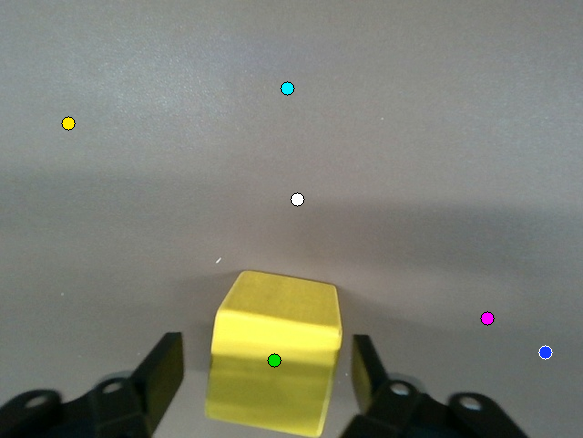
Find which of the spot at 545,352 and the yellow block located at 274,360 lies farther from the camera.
the spot at 545,352
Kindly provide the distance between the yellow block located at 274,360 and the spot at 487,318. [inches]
4.5in
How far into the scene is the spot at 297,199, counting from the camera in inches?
6.8in
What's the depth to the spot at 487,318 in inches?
6.9in
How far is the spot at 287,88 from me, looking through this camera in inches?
6.4in
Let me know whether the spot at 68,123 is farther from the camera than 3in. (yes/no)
yes
